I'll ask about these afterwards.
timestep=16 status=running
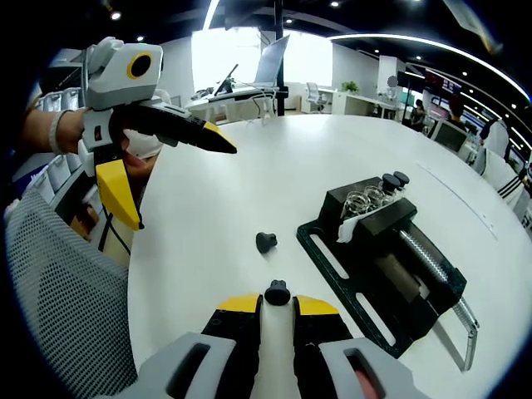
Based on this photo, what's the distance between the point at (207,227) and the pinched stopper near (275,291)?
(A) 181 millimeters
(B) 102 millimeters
B
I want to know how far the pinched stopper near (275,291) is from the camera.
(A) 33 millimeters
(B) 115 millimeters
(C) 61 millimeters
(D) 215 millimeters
B
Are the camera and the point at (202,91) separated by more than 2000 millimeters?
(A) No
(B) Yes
B
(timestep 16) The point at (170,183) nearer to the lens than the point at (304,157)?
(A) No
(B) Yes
B
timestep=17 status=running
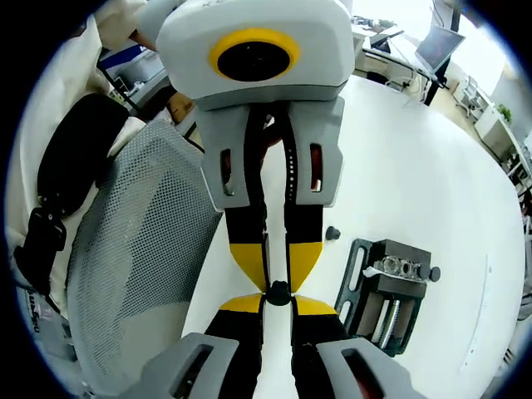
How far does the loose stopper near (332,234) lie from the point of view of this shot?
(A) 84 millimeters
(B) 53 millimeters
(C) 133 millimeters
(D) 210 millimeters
D
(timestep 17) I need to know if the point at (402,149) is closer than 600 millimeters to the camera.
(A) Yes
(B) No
A
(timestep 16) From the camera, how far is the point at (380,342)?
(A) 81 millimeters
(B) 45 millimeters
A
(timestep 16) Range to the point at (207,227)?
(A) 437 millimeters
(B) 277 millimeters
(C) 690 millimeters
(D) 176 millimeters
D
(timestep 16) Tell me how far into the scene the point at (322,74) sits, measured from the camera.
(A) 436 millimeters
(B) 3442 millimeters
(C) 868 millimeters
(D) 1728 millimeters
B
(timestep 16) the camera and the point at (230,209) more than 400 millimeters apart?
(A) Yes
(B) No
B
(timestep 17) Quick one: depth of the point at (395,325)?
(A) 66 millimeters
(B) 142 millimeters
B
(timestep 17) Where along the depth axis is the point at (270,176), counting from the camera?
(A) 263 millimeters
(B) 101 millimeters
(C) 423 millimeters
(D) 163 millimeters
A
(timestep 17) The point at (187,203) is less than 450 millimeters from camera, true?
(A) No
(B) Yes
B
